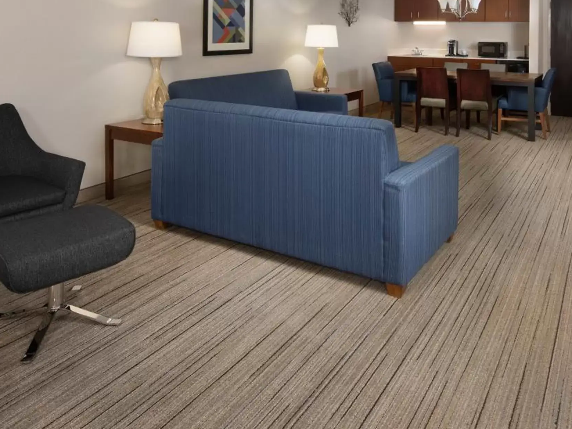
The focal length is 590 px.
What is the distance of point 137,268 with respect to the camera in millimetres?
3295

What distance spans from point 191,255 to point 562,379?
208cm

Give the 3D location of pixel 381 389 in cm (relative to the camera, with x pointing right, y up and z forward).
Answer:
(34, -62, 211)

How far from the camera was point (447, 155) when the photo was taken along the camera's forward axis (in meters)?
3.10

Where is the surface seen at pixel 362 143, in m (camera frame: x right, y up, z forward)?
(0.36, 0.33, 2.71)

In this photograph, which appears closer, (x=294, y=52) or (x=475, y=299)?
(x=475, y=299)

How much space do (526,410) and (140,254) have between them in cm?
229

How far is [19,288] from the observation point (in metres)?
2.31

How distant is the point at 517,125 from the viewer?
754cm

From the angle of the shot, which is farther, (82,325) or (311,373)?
(82,325)

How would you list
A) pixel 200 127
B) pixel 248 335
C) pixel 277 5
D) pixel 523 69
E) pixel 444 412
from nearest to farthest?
pixel 444 412 → pixel 248 335 → pixel 200 127 → pixel 277 5 → pixel 523 69

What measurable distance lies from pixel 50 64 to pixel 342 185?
2.41 m

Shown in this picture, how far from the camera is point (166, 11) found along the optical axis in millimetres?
4893

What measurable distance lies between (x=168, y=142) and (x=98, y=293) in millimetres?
1003

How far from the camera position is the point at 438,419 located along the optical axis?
193 cm

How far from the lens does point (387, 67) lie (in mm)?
7651

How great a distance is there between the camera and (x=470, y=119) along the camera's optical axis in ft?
25.0

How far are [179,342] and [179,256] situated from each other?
100 cm

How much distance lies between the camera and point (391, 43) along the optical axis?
30.1ft

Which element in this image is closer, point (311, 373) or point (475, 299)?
point (311, 373)

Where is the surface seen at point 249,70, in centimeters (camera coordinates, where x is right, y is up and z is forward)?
(-36, 144, 588)

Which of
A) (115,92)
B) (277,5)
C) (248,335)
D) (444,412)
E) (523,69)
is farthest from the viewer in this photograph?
(523,69)

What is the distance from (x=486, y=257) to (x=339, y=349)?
130 cm
